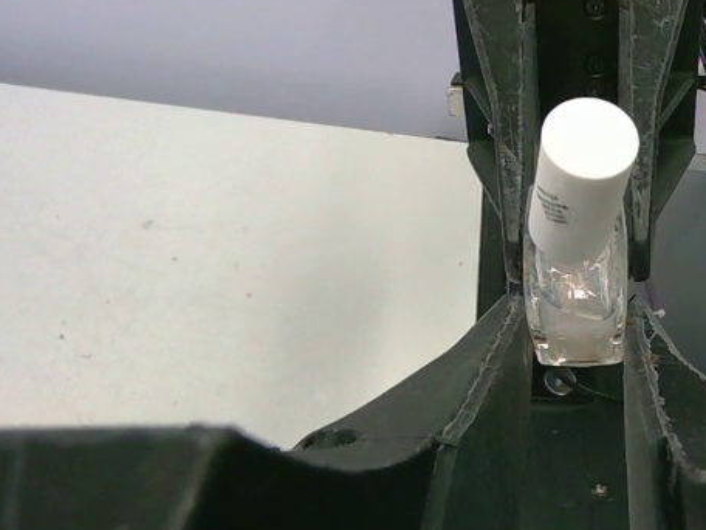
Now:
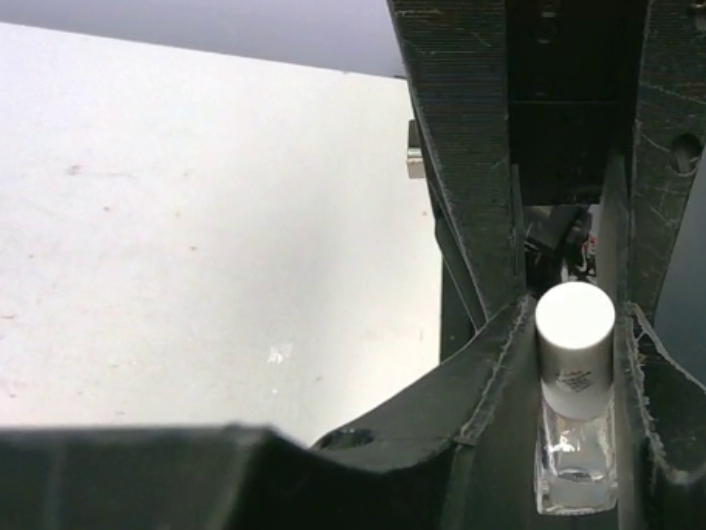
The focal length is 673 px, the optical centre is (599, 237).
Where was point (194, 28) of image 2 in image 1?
[256, 97]
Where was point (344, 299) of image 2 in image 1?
[384, 343]
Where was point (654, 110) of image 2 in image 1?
moved
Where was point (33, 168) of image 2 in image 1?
[112, 222]
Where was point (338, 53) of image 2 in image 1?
[384, 117]
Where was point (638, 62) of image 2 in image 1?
moved
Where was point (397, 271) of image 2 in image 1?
[434, 318]
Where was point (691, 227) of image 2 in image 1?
out of view
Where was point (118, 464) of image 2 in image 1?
on the gripper
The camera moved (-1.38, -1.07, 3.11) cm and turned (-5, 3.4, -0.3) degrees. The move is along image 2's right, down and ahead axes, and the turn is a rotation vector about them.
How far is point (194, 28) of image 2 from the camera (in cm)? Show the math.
Same point in image 1: (256, 97)
Lens distortion: small
With the camera's turn undone = (256, 97) rotated by (5, -3.4, 0.3) degrees = (196, 27)
Shift in x = 196 − 194 = 2 px, too small to triangulate
Estimated depth ≈ 73.3 cm
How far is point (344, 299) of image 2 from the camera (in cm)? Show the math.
Same point in image 1: (384, 343)
Lens distortion: small
With the camera's turn undone = (384, 343) rotated by (5, -3.4, 0.3) degrees = (341, 284)
Shift in y = 284 − 299 = -15 px
Pixels from centre = 284 − 237 = 47 px
Depth = (focal length × move down − pixels from centre × move ahead) / shift = (673 × (-1.07) − 47 × 3.11) / (-15) = (-720.11 − 146.17) / (-15) = -866.28 / (-15) = 57.8 cm
